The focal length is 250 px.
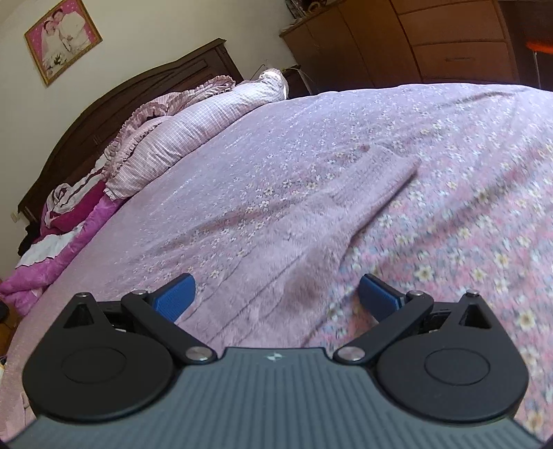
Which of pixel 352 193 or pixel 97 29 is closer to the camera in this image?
pixel 352 193

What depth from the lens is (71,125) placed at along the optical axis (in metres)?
1.364

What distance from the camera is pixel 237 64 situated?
1.722 metres

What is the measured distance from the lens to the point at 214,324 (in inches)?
6.96

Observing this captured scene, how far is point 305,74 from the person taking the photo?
5.100 feet

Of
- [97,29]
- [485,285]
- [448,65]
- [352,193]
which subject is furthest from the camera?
[97,29]

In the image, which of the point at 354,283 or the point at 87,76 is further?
the point at 87,76

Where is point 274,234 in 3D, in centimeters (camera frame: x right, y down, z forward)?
(-0.1, 1.7, 23.2)

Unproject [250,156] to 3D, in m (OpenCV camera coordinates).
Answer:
(-0.051, -0.116, 0.491)

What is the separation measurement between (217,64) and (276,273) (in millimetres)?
1920

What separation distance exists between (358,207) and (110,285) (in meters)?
0.387

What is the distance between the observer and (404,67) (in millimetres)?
1009

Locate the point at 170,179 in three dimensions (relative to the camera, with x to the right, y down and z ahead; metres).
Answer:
(-0.324, -0.114, 0.745)

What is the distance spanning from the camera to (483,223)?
0.125 m

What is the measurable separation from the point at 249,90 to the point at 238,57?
0.977m

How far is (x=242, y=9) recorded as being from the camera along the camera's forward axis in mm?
1548

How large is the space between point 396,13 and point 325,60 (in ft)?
2.500

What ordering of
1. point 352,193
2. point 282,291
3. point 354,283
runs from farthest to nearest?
1. point 352,193
2. point 282,291
3. point 354,283

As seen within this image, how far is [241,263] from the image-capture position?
223mm

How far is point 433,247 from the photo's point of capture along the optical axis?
133mm

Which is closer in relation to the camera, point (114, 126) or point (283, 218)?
point (283, 218)

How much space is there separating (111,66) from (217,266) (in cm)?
198.8

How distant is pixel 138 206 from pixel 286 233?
2.176ft
